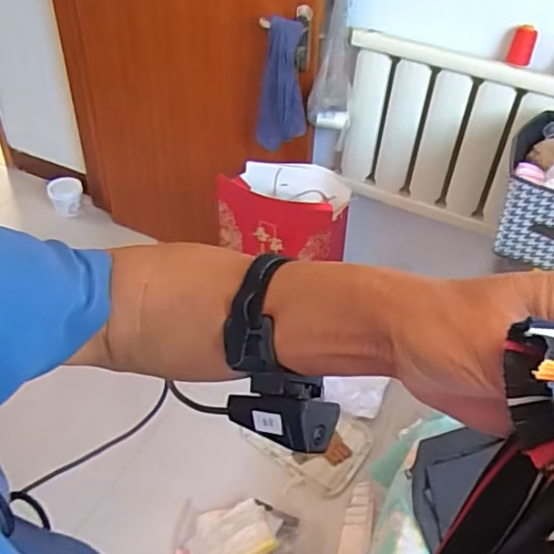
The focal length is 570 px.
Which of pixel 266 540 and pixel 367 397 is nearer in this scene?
pixel 266 540

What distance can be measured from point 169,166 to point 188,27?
0.622m

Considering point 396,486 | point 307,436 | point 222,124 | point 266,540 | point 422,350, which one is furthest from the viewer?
point 222,124

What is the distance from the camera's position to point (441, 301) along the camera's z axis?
246 mm

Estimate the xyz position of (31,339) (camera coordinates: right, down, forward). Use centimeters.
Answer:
(-13.6, 3.3, 33.5)

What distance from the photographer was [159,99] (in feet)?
6.842

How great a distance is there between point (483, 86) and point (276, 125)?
22.86 inches

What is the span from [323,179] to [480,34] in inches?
23.85

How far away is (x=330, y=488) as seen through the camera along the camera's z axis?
156.4 cm

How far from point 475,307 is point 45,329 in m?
0.239

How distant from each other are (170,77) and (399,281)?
6.214 feet

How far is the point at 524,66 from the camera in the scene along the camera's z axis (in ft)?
4.445

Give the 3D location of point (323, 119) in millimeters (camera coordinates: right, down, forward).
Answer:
(131, -451, 1578)

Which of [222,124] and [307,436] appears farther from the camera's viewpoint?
[222,124]

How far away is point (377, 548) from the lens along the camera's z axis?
1096 mm

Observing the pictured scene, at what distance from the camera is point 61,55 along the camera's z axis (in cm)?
221.4

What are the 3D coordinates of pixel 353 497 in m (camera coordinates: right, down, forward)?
(0.201, 0.569, 1.529)

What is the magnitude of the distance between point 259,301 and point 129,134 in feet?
6.787

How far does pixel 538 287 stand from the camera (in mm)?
224

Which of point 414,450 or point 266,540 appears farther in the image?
point 266,540

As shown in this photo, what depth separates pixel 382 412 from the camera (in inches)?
66.93

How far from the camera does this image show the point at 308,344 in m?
0.315

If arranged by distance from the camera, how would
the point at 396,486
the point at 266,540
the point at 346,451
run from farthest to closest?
the point at 346,451
the point at 266,540
the point at 396,486
